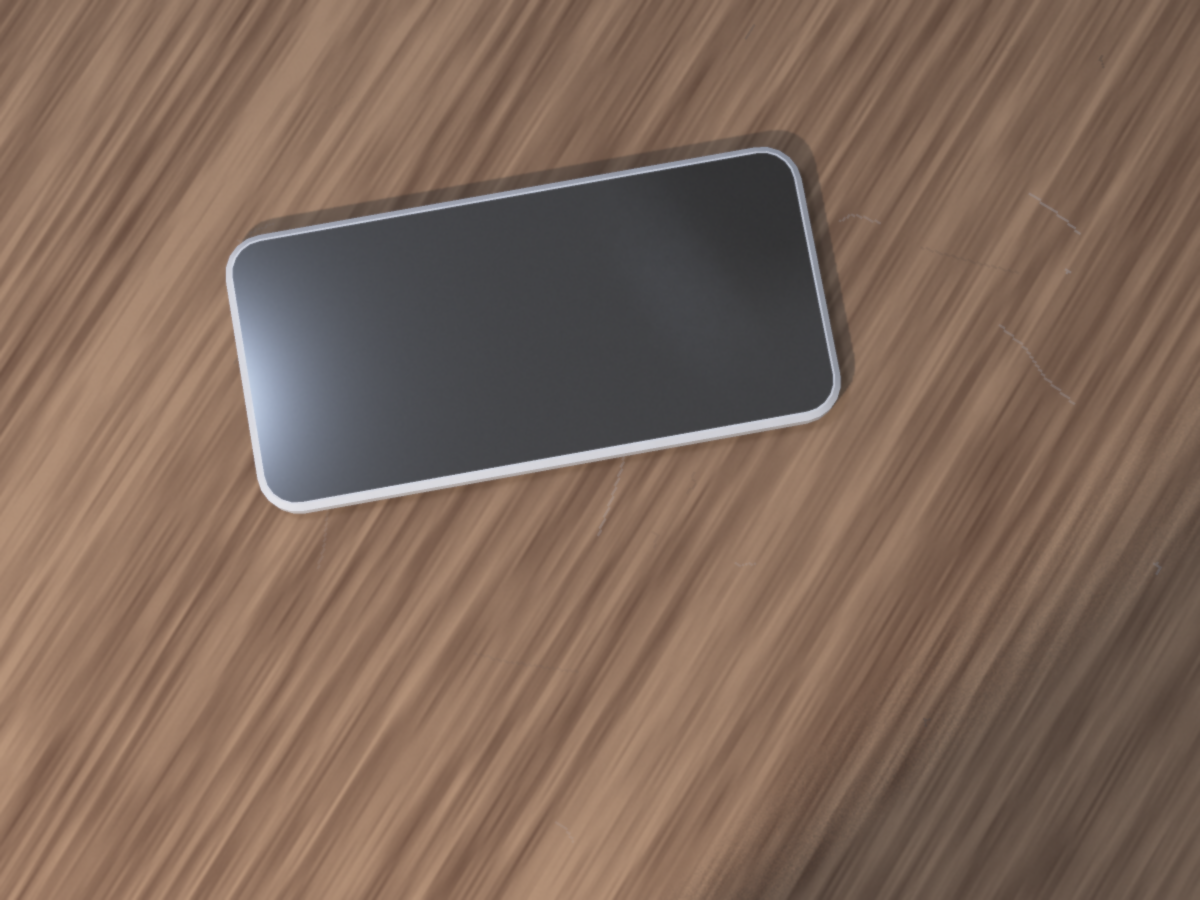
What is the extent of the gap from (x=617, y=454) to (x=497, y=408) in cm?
3.2

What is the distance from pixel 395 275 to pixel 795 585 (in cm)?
12.7

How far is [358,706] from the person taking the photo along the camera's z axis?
1.888 feet

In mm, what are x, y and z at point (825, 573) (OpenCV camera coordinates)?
(56, 31, 579)

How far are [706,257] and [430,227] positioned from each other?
0.070 metres

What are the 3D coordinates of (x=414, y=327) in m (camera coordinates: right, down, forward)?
(-0.046, -0.031, 0.581)

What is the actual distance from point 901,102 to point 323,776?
225 millimetres

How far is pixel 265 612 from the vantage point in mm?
579

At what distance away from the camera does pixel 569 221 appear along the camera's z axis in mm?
585

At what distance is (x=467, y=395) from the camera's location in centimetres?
57.8

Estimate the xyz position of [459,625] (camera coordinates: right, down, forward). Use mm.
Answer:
(-35, 44, 578)

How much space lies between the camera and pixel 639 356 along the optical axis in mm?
579

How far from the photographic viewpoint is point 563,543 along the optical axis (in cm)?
58.1

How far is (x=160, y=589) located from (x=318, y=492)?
0.155 ft

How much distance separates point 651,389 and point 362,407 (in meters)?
0.072

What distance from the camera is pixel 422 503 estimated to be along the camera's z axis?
583 mm

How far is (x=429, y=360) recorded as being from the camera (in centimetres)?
58.0

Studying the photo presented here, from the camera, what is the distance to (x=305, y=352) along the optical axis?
58.0 cm
